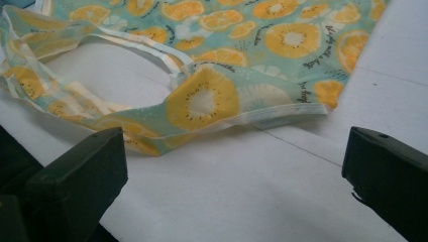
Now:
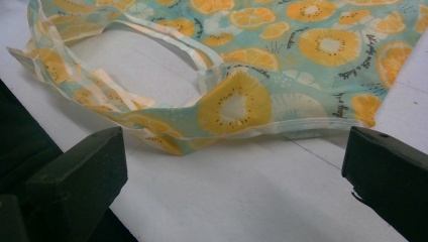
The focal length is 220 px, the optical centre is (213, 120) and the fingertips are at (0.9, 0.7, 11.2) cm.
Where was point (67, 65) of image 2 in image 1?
[43, 81]
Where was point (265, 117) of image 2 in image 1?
[234, 109]
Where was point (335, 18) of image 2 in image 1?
[297, 13]
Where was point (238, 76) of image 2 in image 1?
[204, 72]
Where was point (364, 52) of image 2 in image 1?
[325, 42]
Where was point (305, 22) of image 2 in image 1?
[270, 19]
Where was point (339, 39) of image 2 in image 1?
[301, 32]
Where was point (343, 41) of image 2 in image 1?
[305, 34]
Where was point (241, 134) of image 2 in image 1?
[212, 127]
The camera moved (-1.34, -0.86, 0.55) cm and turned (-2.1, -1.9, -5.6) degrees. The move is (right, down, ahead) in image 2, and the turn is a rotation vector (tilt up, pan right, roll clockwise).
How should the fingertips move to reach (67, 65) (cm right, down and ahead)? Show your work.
Match in image 1: (43, 81)
Lens distortion: small
With the camera's turn undone = (43, 81) rotated by (2.1, 1.9, 5.6) degrees = (58, 58)
Disparity in x = 58 - 67 = -9 px, too small to triangulate
Estimated depth ≈ 21.0 cm
Right of the camera ≈ -14.1 cm
Down from the camera ≈ -5.3 cm
From the fingertips = (right, down, depth) - fingertips = (-14.1, -5.3, 21.0) - (0.9, 0.7, 11.2) = (-15.0, -6.0, 9.8) cm
Between the fingers? no
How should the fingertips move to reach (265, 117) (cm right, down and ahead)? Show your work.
Match in image 1: (234, 109)
Lens distortion: small
With the camera's turn undone = (234, 109) rotated by (2.1, 1.9, 5.6) degrees = (243, 103)
Disparity in x = 243 - 265 = -22 px
Pixels from centre = 243 - 213 = 30 px
Depth = (focal length × move right - pixels from centre × move ahead) / disparity = (220 × (-1.34) - 30 × 0.55) / (-22) = (-294.8 - 16.5) / (-22) = -311.3 / (-22) = 14.2 cm
Right of the camera = (x - centre x) × depth / focal length = (265 - 213) × 14.2 / 220 = 3.4 cm
Down from the camera = (y - centre y) × depth / focal length = (117 - 120) × 14.2 / 220 = -0.2 cm
From the fingertips = (right, down, depth) - fingertips = (3.4, -0.2, 14.2) - (0.9, 0.7, 11.2) = (2.5, -0.9, 3.0) cm
Between the fingers? no
